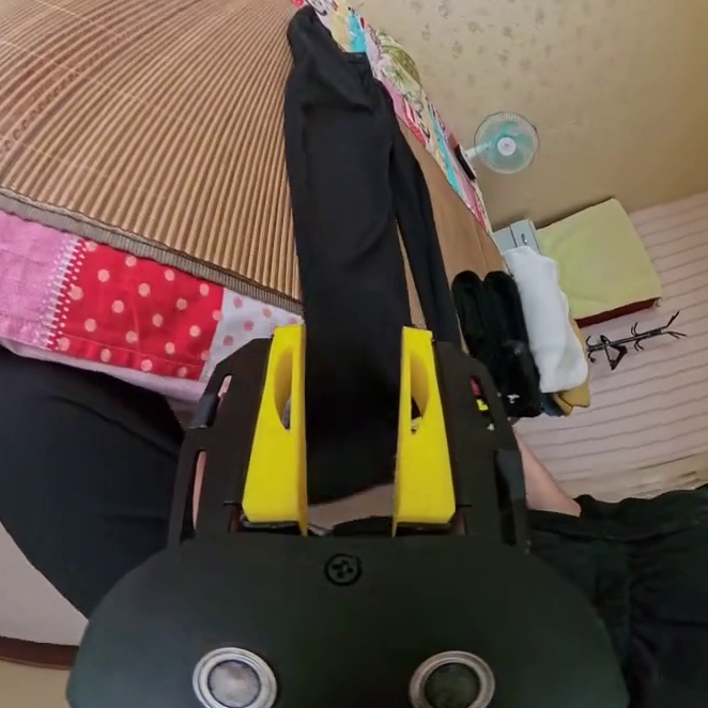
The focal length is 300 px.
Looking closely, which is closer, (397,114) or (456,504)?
(456,504)

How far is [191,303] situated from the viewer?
0.720 feet

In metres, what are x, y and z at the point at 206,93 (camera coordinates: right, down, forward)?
(-0.176, -0.302, 0.247)

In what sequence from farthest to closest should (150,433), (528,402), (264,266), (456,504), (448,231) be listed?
(448,231)
(528,402)
(264,266)
(150,433)
(456,504)

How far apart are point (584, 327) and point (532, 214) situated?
3.614 feet

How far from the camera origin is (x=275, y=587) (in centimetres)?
4.5

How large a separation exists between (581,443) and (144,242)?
306.2 cm

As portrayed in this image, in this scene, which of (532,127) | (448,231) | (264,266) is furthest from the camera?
(532,127)

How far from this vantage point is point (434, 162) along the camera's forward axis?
3.234ft

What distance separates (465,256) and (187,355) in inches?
37.24

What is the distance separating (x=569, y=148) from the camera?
1.516 meters

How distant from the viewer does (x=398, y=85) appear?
37.17 inches

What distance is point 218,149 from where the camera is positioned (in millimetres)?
253

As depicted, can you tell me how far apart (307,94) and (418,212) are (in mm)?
336

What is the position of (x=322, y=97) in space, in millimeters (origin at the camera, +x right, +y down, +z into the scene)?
(-60, -465, 428)

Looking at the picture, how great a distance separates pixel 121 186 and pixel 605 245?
117.24 inches

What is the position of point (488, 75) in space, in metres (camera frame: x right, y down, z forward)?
(0.766, -1.569, 1.150)

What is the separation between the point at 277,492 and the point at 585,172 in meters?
2.852

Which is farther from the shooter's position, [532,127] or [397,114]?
[532,127]

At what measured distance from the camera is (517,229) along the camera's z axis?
7.345 feet

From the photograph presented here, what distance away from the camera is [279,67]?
1.184ft

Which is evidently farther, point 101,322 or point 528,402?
point 528,402

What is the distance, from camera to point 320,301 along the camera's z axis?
32.0cm
